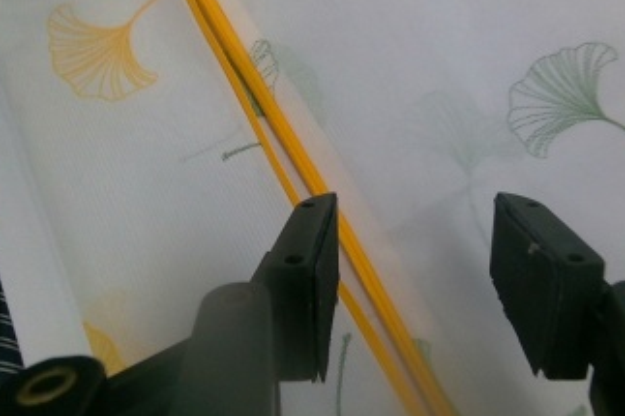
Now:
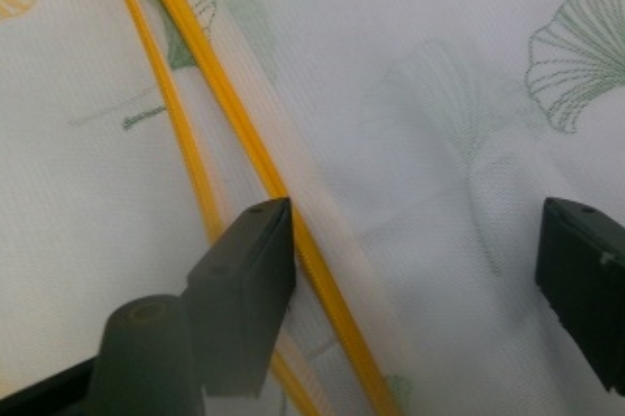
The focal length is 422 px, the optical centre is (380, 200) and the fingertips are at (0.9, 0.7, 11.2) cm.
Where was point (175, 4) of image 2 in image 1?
[248, 71]
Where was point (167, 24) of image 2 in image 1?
[243, 86]
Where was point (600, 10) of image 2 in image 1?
[561, 68]
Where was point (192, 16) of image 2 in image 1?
[260, 79]
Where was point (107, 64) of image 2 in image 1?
[207, 118]
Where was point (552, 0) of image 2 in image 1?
[525, 61]
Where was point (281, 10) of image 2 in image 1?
[325, 72]
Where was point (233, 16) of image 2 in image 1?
[290, 77]
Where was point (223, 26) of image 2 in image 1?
[283, 85]
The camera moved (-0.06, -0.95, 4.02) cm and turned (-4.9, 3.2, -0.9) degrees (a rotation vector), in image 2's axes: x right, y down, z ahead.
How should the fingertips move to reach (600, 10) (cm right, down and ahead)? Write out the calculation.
Match in image 1: (561, 68)
Lens distortion: small
Corrected for the turn = (561, 68) rotated by (4.9, -3.2, 0.9) degrees = (541, 33)
Shift in x = 541 - 600 = -59 px
Pixels from centre = 541 - 380 = 161 px
Depth = (focal length × move right - pixels from centre × move ahead) / shift = (422 × (-0.06) - 161 × 4.02) / (-59) = (-25.32 - 647.22) / (-59) = -672.54 / (-59) = 11.4 cm
Right of the camera = (x - centre x) × depth / focal length = (600 - 380) × 11.4 / 422 = 5.9 cm
Down from the camera = (y - centre y) × depth / focal length = (10 - 200) × 11.4 / 422 = -5.1 cm
From the fingertips = (right, down, depth) - fingertips = (5.9, -5.1, 11.4) - (0.9, 0.7, 11.2) = (5.0, -5.8, 0.2) cm
Would closing now pinch that exact spot? no
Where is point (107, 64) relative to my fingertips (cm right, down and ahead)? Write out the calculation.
Match in image 1: (207, 118)
Lens distortion: small
Corrected for the turn = (207, 118) rotated by (4.9, -3.2, 0.9) degrees = (176, 74)
Shift in x = 176 - 107 = 69 px
Pixels from centre = 176 - 380 = -204 px
Depth = (focal length × move right - pixels from centre × move ahead) / shift = (422 × (-0.06) - (-204) × 4.02) / 69 = (-25.32 - (-820.08)) / 69 = 794.76 / 69 = 11.5 cm
Right of the camera = (x - centre x) × depth / focal length = (107 - 380) × 11.5 / 422 = -7.4 cm
Down from the camera = (y - centre y) × depth / focal length = (64 - 200) × 11.5 / 422 = -3.7 cm
From the fingertips = (right, down, depth) - fingertips = (-7.4, -3.7, 11.5) - (0.9, 0.7, 11.2) = (-8.3, -4.4, 0.3) cm
Would closing now pinch that exact spot? no
